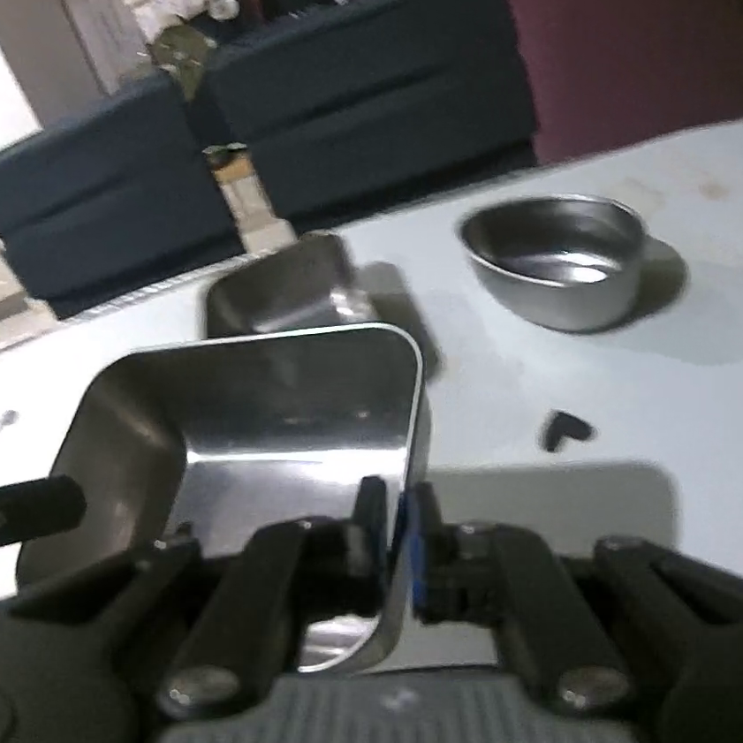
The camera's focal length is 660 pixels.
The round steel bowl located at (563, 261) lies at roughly 40.9 cm from the camera.
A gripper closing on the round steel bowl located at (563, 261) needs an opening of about 9.6 cm.
